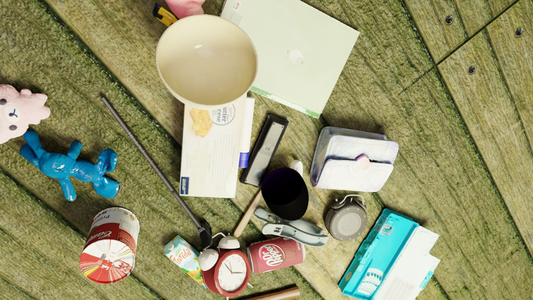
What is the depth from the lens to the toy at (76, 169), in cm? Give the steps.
Opposite edges: (20, 148), (113, 170)
Actual span across the line of sight ~ 16.2 cm
Span in the image = sqrt((113 - 20)**2 + (170 - 148)**2) = 96 px
Focal length ~ 380 px
Depth = focal length * actual span / span in the image = 380 * 16.2 / 96 = 64.1 cm
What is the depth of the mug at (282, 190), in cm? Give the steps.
Opposite edges: (285, 167), (285, 219)
Actual span across the line of sight ~ 10.4 cm
Span in the image = 219 - 167 = 52 px
Depth = focal length * actual span / span in the image = 380 * 10.4 / 52 = 76.0 cm
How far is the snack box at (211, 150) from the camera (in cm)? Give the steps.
Opposite edges: (240, 97), (234, 197)
Actual span across the line of sight ~ 18.2 cm
Span in the image = sqrt((240 - 234)**2 + (197 - 97)**2) = 100 px
Depth = focal length * actual span / span in the image = 380 * 18.2 / 100 = 69.2 cm
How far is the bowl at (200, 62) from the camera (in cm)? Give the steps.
Opposite edges: (155, 60), (257, 60)
Actual span across the line of sight ~ 15.9 cm
Span in the image = 257 - 155 = 102 px
Depth = focal length * actual span / span in the image = 380 * 15.9 / 102 = 59.2 cm
